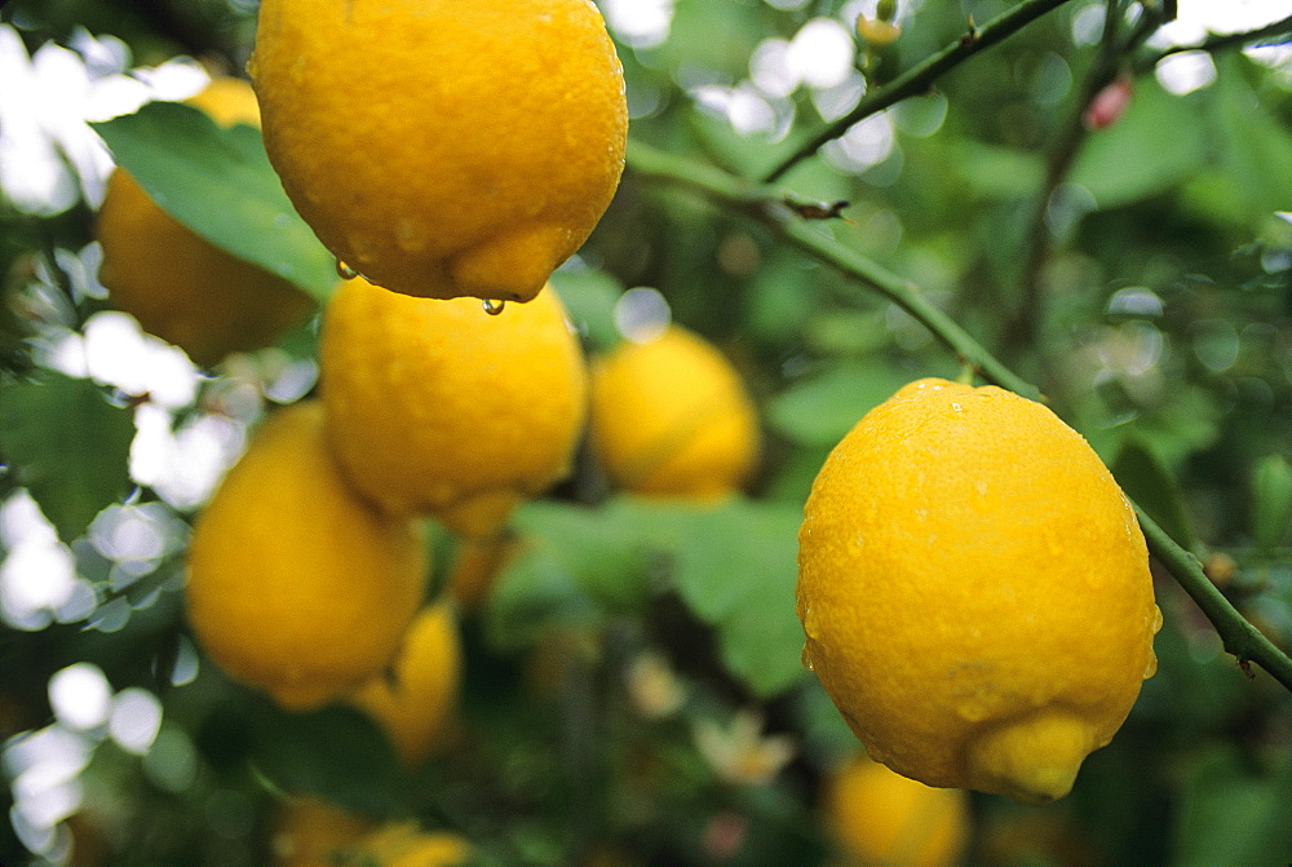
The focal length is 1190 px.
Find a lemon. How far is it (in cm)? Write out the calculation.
Position in the image: (976, 592)
Edge pixels: (914, 383), (1038, 797)
Apparent size = √((1038 - 914)² + (797 - 383)²) = 432 px
True size ≈ 8.7 cm
Distance from the camera = focal length × true size / apparent size = 1190 × 8.7 / 432 = 24.0 cm
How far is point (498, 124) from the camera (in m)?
0.222
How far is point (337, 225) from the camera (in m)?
0.226
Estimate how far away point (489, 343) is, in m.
0.336
